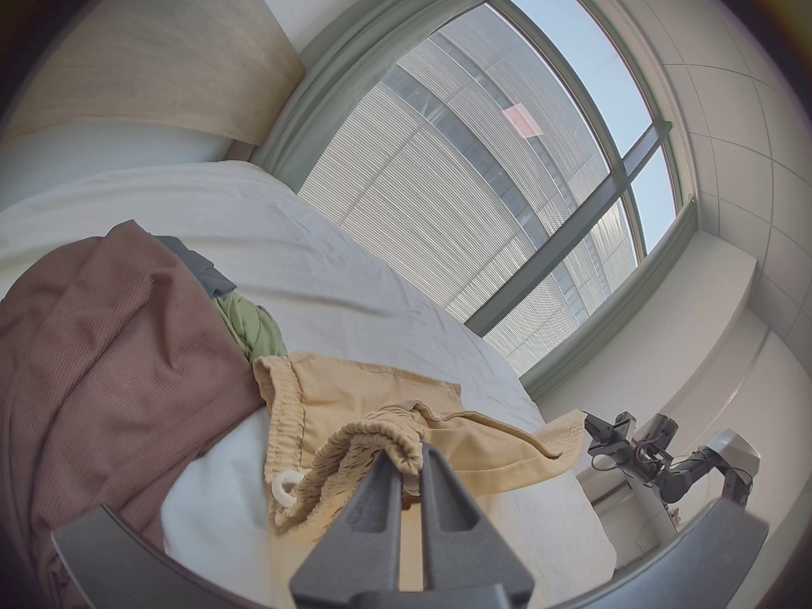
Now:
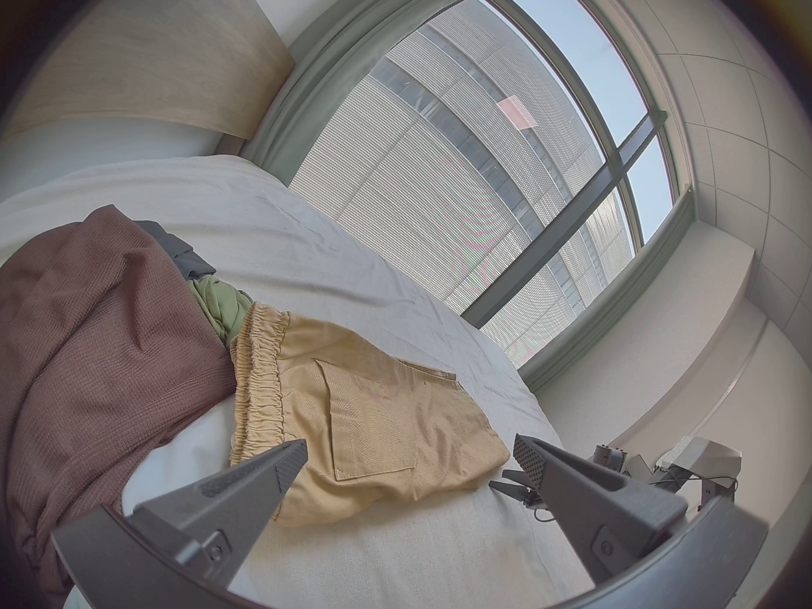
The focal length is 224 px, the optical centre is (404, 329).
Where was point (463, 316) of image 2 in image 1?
[467, 324]
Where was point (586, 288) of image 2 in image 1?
[589, 296]
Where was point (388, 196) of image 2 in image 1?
[395, 204]
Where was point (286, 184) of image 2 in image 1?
[295, 190]
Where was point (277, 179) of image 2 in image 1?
[287, 185]
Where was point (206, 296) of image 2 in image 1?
[231, 314]
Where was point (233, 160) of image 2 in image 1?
[243, 167]
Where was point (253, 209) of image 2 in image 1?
[265, 218]
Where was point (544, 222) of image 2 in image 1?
[548, 230]
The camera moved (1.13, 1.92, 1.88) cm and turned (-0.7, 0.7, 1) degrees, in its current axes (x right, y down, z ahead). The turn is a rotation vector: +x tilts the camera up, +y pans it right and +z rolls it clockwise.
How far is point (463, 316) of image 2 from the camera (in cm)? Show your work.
In image 1: (467, 324)
Lens distortion: small
Corrected for the turn = (467, 324) rotated by (0.7, -0.7, -1) degrees = (464, 320)
Shift in y = 320 - 316 = 4 px, too small to triangulate
Depth ≈ 151.5 cm
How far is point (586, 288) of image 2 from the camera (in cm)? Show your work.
In image 1: (589, 296)
Lens distortion: too large to triangulate
Depth ≈ 148.0 cm
